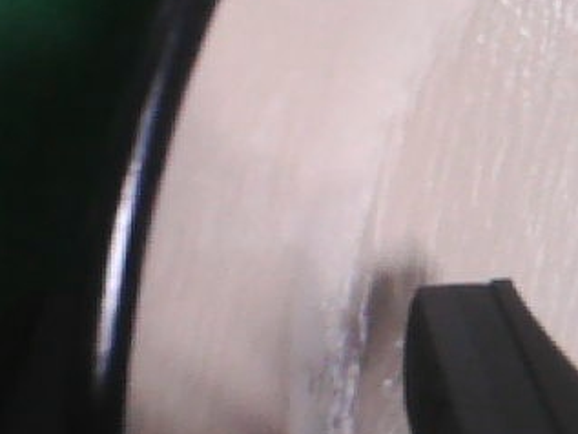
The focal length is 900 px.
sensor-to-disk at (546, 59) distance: 5 inches
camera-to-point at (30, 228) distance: 5 inches
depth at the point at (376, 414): 5 inches
